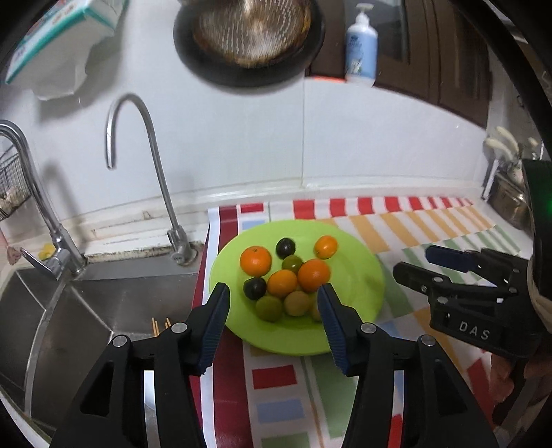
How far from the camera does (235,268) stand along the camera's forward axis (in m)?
0.274

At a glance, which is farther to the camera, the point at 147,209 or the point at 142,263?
the point at 147,209

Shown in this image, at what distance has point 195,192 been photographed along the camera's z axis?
0.368 metres

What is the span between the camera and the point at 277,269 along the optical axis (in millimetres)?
284

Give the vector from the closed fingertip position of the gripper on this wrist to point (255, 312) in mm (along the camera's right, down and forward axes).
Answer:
(-20, 52, 93)

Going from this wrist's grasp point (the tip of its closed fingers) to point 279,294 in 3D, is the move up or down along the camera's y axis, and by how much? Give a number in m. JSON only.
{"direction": "down", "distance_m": 0.032}

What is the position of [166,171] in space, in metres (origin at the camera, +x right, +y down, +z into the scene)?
(-0.192, -0.112, 0.333)

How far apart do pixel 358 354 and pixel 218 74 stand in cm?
34.4

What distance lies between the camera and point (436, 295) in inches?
3.92

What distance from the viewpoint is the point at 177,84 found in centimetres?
24.6

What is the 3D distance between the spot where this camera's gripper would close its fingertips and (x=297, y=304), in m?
0.096

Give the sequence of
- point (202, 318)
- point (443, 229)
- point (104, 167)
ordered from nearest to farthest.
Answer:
point (202, 318), point (104, 167), point (443, 229)

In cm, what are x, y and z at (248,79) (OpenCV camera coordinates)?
(-3.7, -22.7, 24.9)

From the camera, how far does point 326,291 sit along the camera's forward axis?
0.108 m

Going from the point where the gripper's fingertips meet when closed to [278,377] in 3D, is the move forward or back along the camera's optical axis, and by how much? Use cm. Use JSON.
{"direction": "forward", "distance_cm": 4.2}

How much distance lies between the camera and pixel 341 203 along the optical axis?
404 mm

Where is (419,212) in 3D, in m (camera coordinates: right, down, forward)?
(0.336, -0.050, 0.406)

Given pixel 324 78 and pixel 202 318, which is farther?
pixel 324 78

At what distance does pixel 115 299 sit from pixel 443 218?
0.687 m

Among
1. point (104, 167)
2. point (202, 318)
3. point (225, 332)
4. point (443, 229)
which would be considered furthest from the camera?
point (443, 229)

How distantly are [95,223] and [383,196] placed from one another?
25.32 inches

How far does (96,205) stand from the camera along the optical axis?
0.334 meters

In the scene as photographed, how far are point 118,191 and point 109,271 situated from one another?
15.7 cm

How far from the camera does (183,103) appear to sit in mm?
269

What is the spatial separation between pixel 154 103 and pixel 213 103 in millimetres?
101

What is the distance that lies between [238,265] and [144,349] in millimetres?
213

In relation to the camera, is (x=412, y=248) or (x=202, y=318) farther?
(x=412, y=248)
